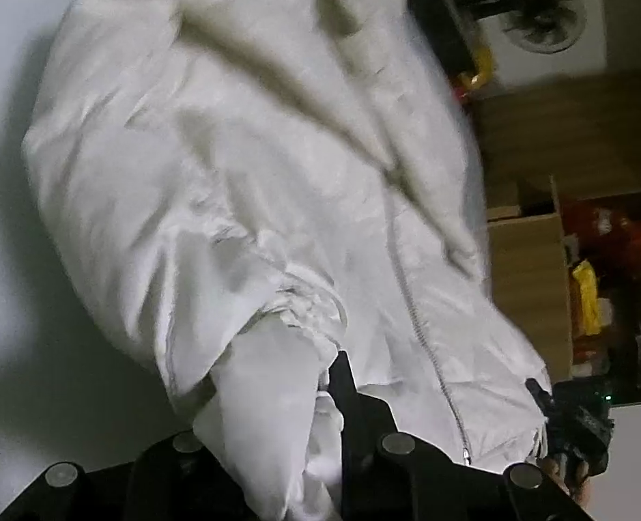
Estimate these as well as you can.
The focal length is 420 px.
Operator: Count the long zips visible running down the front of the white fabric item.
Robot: There is one long zip visible.
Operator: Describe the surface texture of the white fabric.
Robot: It is wrinkled and creased, with soft folds.
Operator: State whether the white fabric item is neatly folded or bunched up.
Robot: It is bunched up.
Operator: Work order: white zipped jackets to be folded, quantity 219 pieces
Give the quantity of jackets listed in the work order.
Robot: The work order lists 219 pieces.
Operator: At what distance from the camera does the spot near (540, 13) appear (metres)? Reply in plain English.
Robot: It's 1.471m away.
